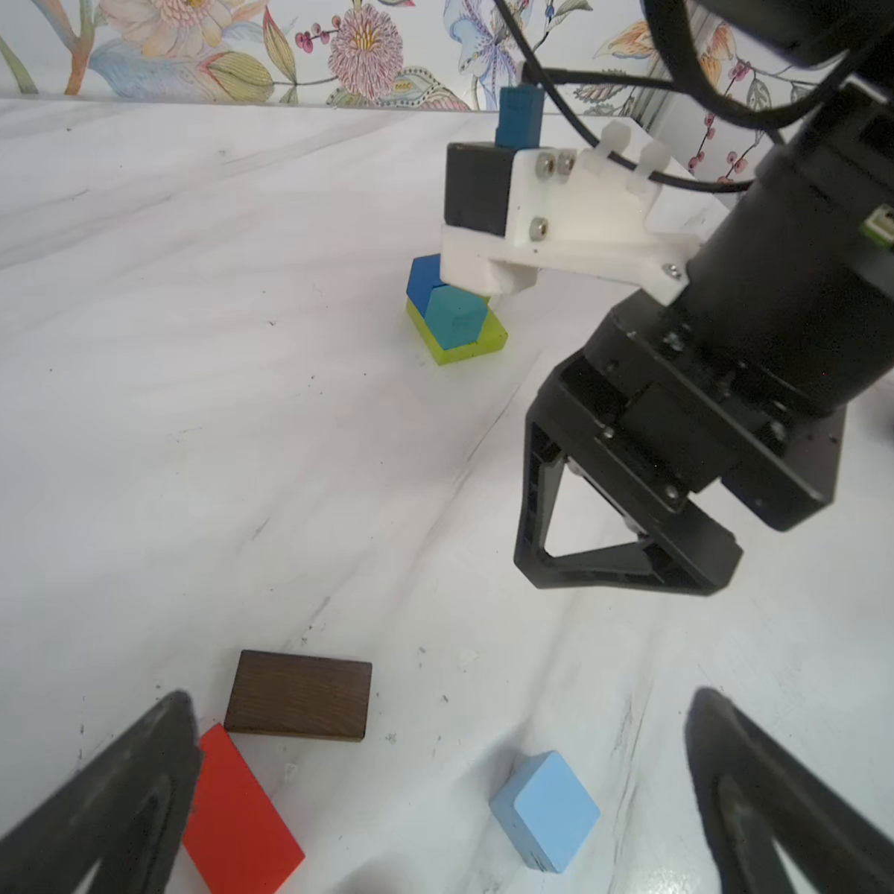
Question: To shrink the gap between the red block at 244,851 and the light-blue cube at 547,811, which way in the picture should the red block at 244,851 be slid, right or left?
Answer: right

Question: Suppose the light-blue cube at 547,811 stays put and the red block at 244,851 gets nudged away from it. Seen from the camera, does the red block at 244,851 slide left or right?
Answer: left

